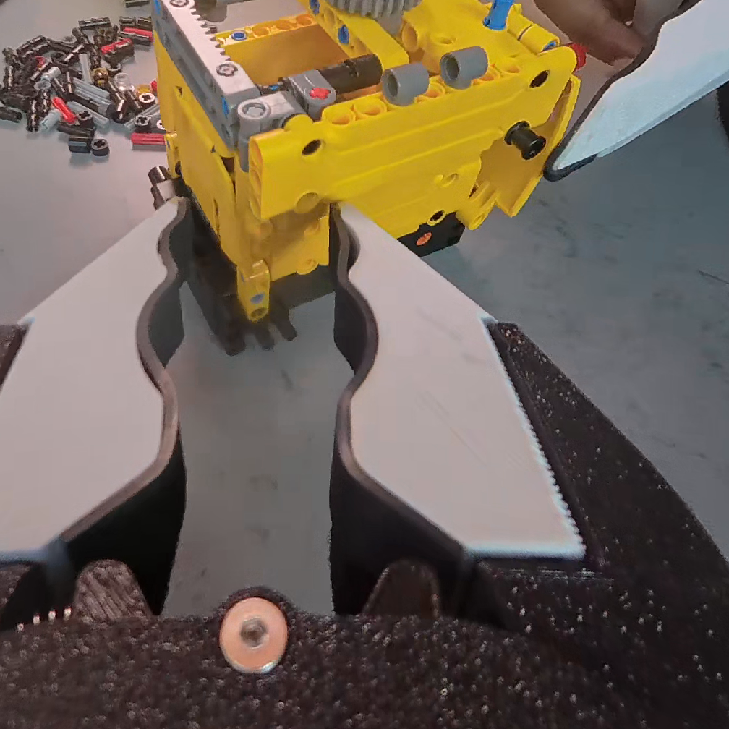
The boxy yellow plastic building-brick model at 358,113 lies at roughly 124 millimeters from the camera.
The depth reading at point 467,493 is 75 millimeters.
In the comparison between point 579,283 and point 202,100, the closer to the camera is point 202,100.
